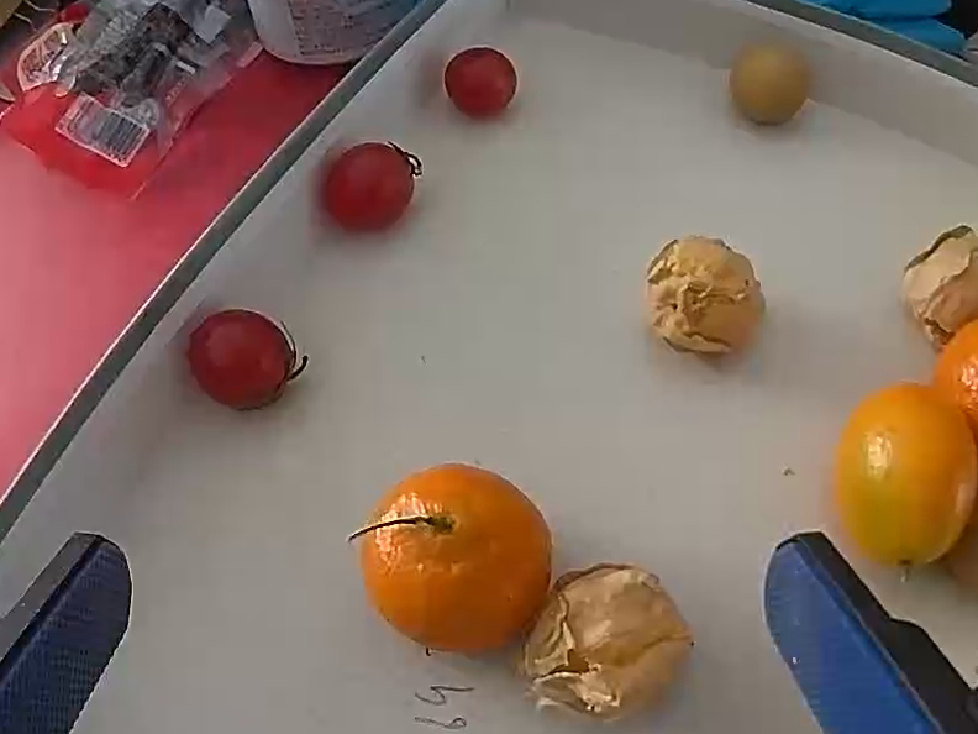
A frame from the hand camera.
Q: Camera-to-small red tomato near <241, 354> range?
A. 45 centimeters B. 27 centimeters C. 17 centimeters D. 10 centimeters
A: C.
